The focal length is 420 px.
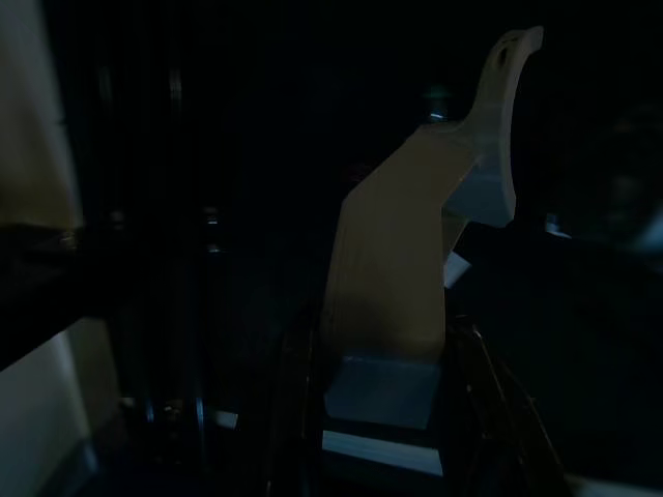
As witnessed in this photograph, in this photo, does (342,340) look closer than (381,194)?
Yes

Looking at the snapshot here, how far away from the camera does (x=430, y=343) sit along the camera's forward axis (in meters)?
0.079

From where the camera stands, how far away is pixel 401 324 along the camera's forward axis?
3.21 inches

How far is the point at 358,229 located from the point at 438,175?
0.088 feet

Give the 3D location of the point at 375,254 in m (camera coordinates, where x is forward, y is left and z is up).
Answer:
(0.093, -0.009, -0.001)

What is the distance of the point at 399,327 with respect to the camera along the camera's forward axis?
81mm

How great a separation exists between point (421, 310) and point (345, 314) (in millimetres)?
15

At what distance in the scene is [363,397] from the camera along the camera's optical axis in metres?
0.087

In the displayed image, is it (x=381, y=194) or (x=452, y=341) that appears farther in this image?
(x=381, y=194)

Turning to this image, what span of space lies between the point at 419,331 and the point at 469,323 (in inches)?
0.49

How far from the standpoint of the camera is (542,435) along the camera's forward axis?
0.067m

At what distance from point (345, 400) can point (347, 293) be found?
0.075 ft

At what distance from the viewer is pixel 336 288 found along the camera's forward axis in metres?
0.089

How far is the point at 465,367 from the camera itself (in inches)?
2.97

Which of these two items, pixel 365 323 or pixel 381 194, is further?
pixel 381 194

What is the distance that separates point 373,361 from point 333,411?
0.020 m

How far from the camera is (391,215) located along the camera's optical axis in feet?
0.327

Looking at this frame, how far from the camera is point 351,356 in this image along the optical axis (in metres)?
0.080

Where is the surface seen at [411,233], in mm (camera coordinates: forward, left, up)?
(96, -18, 4)

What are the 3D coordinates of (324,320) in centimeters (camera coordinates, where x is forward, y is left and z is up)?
(8.5, 0.2, -1.4)
